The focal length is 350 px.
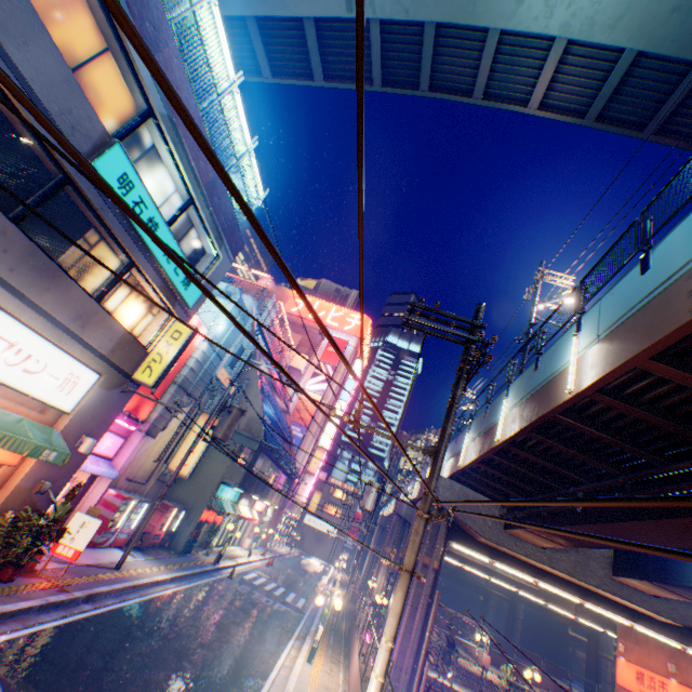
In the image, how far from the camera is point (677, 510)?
8.80m

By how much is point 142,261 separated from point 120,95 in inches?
162

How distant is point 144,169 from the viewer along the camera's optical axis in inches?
394

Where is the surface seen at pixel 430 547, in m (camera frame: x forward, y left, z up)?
(18.66, -4.58, -10.87)

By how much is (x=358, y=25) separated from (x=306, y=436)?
44.7 meters

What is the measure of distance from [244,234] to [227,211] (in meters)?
70.6

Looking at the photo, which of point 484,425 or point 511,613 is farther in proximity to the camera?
point 511,613

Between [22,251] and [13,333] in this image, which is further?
[13,333]

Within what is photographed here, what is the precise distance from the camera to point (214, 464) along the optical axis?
21.7 metres

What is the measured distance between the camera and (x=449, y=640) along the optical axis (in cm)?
2041

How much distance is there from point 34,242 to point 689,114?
24.2 m

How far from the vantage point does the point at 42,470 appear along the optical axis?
9508 mm

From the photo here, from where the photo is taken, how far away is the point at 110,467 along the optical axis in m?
14.7

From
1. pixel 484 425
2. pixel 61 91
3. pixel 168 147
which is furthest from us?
pixel 484 425

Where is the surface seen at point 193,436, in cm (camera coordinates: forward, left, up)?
(1861, 823, -486)

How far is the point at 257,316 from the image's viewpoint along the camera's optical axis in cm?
2942

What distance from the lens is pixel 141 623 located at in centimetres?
1034

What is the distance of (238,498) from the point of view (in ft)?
82.6

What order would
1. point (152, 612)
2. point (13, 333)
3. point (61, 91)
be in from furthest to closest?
point (152, 612), point (13, 333), point (61, 91)

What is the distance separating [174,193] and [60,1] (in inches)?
187

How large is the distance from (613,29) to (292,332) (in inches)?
1659

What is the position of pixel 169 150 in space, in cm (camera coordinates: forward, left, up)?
(1004, 513, 566)

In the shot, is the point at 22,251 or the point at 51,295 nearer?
the point at 22,251
